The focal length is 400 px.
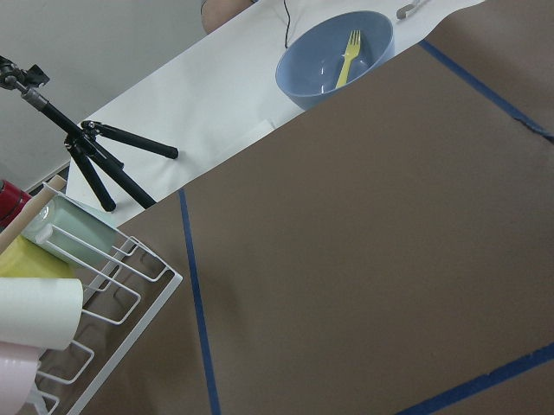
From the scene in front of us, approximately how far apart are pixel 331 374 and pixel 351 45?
0.54 metres

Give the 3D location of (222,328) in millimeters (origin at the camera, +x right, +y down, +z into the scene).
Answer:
(-59, 128, 433)

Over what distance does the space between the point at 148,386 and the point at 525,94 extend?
0.51 meters

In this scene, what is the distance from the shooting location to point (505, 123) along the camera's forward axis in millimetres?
410

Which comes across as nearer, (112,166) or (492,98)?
(492,98)

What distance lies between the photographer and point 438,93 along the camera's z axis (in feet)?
1.55

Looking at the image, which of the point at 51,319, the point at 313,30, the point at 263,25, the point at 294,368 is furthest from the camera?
the point at 263,25

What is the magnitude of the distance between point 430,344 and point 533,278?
0.10 metres

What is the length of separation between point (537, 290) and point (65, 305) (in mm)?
431

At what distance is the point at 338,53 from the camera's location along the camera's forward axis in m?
0.69

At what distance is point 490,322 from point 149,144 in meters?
0.66

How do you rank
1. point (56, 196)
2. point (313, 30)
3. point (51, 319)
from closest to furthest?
point (51, 319) → point (56, 196) → point (313, 30)

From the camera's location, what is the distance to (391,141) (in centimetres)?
46.6

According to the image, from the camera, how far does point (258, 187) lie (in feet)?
1.73

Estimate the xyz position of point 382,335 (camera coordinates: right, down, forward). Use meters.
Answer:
(0.092, 0.110, 0.352)

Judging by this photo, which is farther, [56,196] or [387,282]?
[56,196]

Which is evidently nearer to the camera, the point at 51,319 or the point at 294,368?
the point at 294,368

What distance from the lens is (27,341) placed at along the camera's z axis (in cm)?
39.6

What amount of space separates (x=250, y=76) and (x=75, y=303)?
0.63 metres

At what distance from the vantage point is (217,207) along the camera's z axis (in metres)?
0.54

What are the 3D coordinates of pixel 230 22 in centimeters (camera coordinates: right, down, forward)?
(-12.5, -50.1, 107.8)

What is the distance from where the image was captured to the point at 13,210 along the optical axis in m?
0.62

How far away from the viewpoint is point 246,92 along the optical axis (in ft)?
2.79
